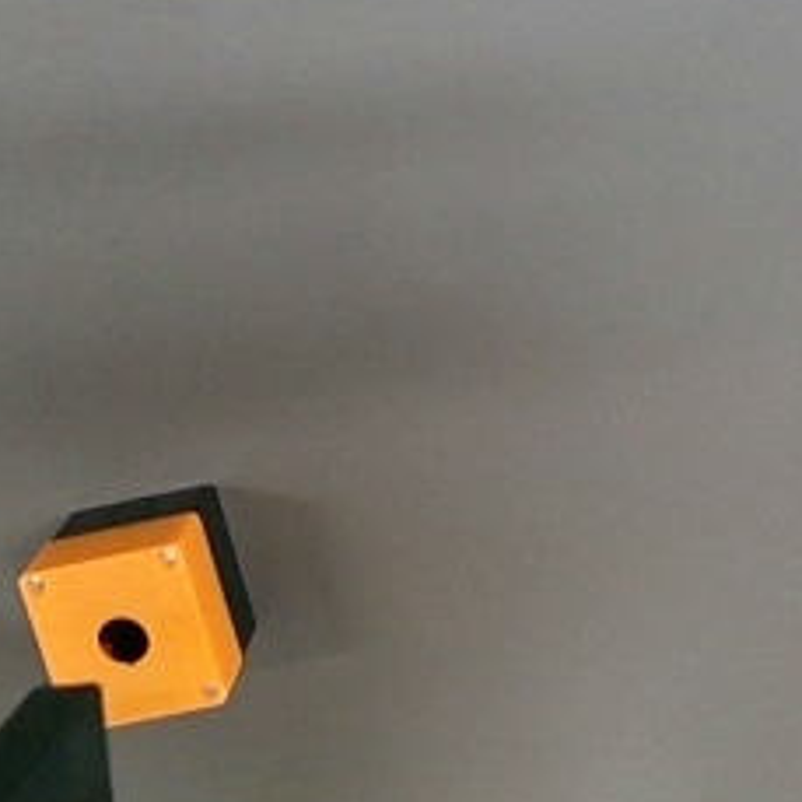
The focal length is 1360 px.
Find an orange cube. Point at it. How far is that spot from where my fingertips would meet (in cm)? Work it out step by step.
Where the fingertips would meet: pixel (507, 698), depth ≈ 16.4 cm
Orange cube: pixel (138, 614), depth ≈ 57.3 cm
Forward = object depth - fingertip depth = 57.3 - 16.4 = 40.9 cm
Right of the fingertips ≈ -18.4 cm
Down from the fingertips ≈ 11.4 cm
Total distance = √(forward² + right² + down²) = √(40.9² + (-18.4)² + 11.4²) = 46.3 cm
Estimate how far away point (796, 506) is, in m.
0.639
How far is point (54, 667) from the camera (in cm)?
57.9
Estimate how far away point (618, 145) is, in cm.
60.0
